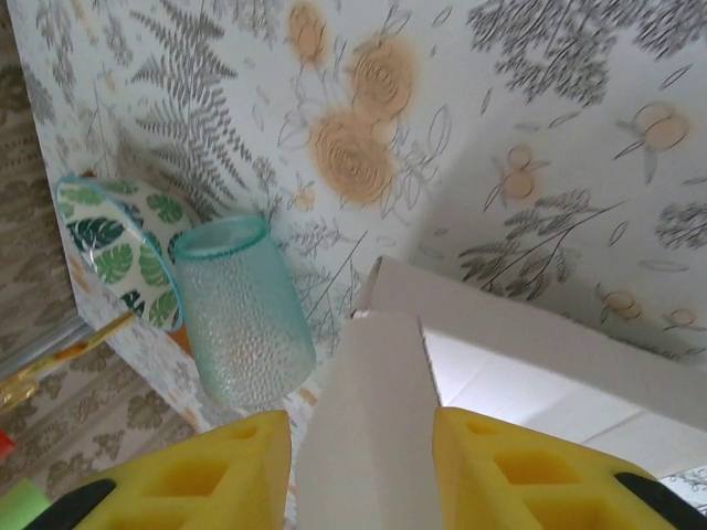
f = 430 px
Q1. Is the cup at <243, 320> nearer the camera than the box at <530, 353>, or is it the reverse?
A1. The box.

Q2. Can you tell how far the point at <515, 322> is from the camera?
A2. 0.154 m.

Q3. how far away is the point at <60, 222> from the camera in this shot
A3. 0.490 m.

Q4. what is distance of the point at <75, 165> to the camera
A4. 0.380 m.

